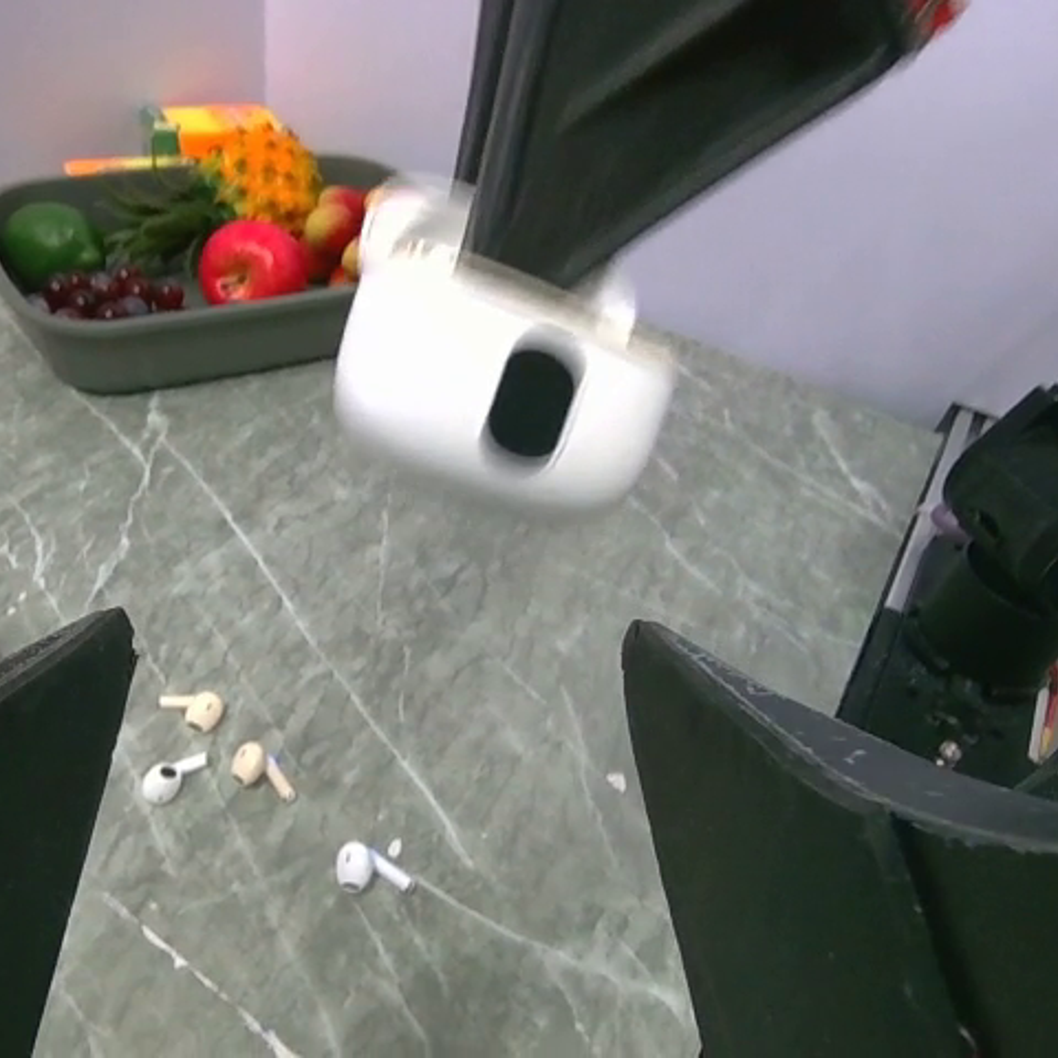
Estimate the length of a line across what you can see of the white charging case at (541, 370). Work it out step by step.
Real span ≈ 5.0 cm
Edge pixels: (353, 300), (662, 416)
Apparent span = sqrt((662 - 353)^2 + (416 - 300)^2) = 330 px
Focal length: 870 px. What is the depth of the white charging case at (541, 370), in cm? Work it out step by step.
Distance = focal length * real span / apparent span = 870 * 5.0 / 330 = 13.2 cm
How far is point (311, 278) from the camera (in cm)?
68.3
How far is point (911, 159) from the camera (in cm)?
59.7
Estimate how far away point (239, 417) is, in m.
0.570
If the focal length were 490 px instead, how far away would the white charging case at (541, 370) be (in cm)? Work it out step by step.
Distance = focal length * real span / apparent span = 490 * 5.0 / 330 = 7.4 cm
